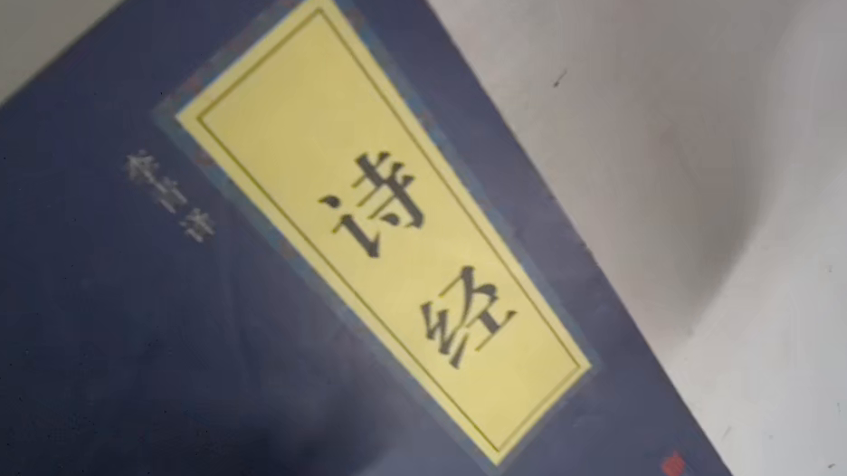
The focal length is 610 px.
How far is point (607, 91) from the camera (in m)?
0.18
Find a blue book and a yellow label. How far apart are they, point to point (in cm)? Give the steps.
Blue book: pixel (226, 357), depth ≈ 10.7 cm
Yellow label: pixel (304, 123), depth ≈ 10.3 cm
Gap in the image plane ≈ 4.0 cm
Depth gap = 10.7 − 10.3 = 0.4 cm
Total distance = √(gap in the image plane² + depth gap²) = √(4.0² + 0.4²) = 4.0 cm
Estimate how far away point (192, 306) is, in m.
0.10
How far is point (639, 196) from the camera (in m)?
0.19
